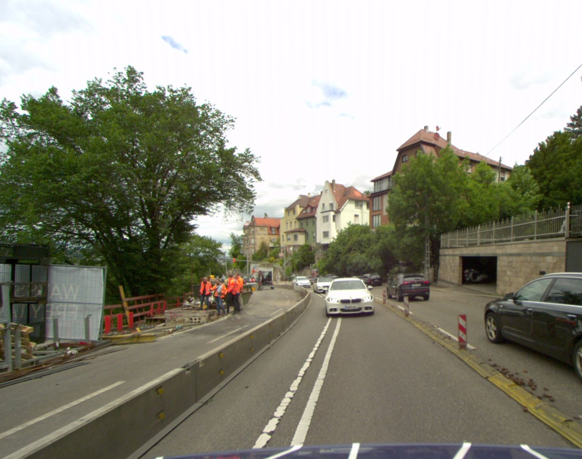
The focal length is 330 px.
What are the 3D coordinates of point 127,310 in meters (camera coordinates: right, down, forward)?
(-7.87, 4.20, 17.98)

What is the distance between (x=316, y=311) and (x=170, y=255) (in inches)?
444

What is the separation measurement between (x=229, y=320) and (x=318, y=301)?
8210 mm

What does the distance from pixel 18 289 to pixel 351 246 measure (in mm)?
44934

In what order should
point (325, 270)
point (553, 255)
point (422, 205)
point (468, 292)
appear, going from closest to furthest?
point (553, 255) → point (468, 292) → point (422, 205) → point (325, 270)

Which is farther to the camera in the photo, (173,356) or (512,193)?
(512,193)

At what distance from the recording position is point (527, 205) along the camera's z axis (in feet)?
94.4

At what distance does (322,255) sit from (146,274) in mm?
57282

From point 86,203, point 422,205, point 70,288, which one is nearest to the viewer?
point 70,288

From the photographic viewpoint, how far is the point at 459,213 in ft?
89.7

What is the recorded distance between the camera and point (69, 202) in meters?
16.8

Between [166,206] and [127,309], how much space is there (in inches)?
246

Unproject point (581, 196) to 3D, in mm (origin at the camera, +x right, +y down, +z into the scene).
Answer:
(24376, -3111, 24018)

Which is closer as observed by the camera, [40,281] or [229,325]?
[40,281]

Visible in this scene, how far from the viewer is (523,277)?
13.1 m

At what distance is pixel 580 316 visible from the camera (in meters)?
3.64

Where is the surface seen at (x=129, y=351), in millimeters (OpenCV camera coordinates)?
(-3807, 3043, 8622)

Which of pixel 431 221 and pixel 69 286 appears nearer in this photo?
pixel 69 286

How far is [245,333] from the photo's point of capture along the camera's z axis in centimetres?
1026

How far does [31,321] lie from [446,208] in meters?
27.8

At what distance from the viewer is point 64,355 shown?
8.66 meters

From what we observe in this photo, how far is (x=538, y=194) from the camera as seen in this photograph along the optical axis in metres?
33.9

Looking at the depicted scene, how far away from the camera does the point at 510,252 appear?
14.5 metres
